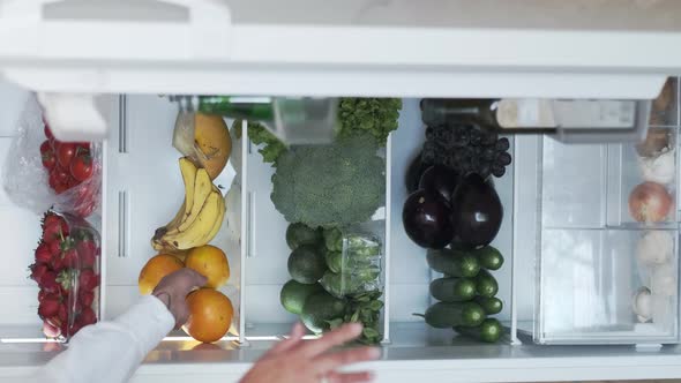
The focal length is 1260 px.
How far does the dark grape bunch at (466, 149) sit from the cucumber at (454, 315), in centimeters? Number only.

29.0

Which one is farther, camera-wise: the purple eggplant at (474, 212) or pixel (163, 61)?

purple eggplant at (474, 212)

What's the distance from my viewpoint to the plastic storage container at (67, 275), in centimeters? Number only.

207.1

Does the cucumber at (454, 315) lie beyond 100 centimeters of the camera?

yes

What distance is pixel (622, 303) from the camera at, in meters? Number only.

2.081

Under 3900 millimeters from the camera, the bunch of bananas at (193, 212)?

yes

